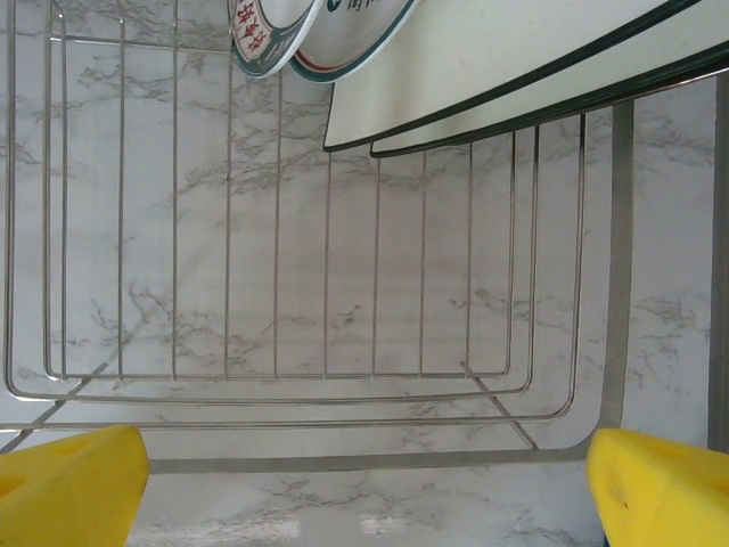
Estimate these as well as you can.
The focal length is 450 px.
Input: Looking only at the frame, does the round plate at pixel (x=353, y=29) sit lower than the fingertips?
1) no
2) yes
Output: 1
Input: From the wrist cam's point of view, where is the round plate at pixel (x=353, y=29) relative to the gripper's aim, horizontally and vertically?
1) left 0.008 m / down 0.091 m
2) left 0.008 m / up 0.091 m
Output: 2
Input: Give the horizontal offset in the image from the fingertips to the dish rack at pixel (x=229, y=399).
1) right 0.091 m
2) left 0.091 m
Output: 2
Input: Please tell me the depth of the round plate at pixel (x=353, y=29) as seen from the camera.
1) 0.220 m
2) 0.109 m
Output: 1
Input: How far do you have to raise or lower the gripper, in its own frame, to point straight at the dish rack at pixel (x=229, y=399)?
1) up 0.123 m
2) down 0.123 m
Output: 2
